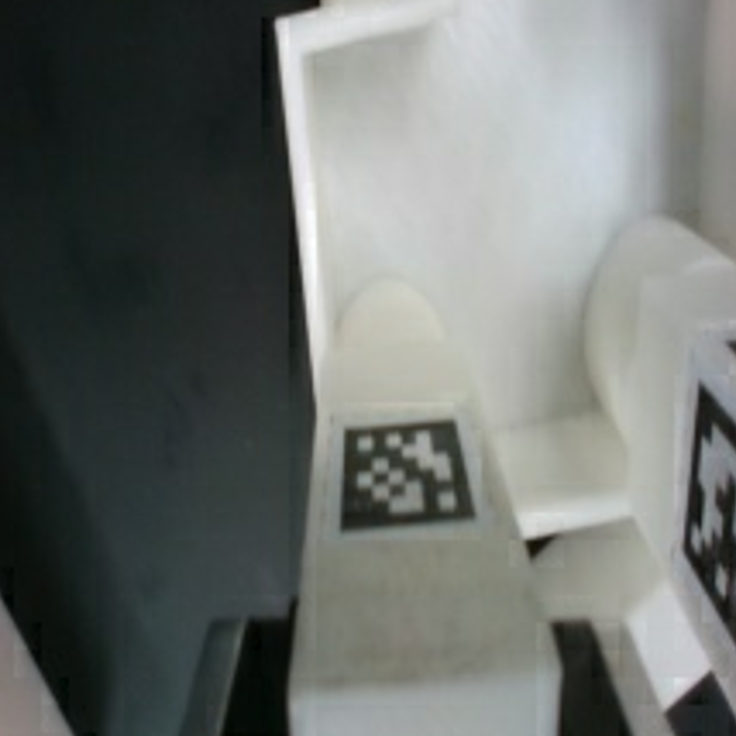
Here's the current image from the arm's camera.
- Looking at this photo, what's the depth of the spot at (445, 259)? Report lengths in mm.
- It's 140 mm away.
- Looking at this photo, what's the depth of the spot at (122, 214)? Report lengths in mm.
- It's 141 mm away.
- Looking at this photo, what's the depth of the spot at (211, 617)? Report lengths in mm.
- It's 165 mm away.
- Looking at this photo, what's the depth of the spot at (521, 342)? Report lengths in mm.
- It's 144 mm away.
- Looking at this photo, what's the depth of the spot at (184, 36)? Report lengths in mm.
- It's 132 mm away.
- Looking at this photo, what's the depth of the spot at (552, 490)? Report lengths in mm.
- It's 136 mm away.
